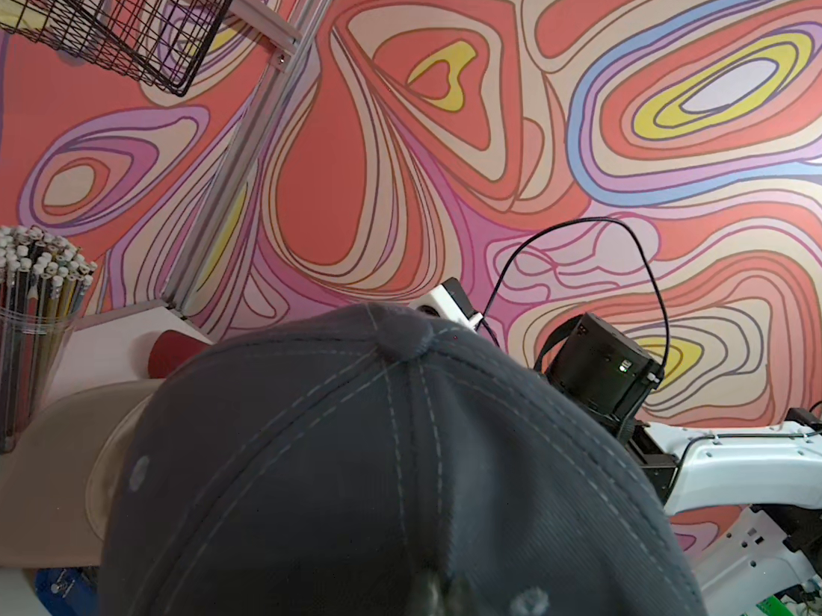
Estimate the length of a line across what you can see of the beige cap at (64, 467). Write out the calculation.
Actual span ≈ 15.7 cm
Opposite edges: (30, 567), (92, 388)
Span in pixels = √((92 − 30)² + (567 − 388)²) = 189 px
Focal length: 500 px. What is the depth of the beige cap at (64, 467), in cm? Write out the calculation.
Depth = focal length × actual span / span in pixels = 500 × 15.7 / 189 = 41.5 cm
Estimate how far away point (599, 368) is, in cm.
37.8
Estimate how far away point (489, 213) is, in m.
0.777
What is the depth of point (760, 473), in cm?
45.6
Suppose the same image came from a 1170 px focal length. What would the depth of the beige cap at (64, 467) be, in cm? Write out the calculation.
Depth = focal length × actual span / span in pixels = 1170 × 15.7 / 189 = 97.2 cm
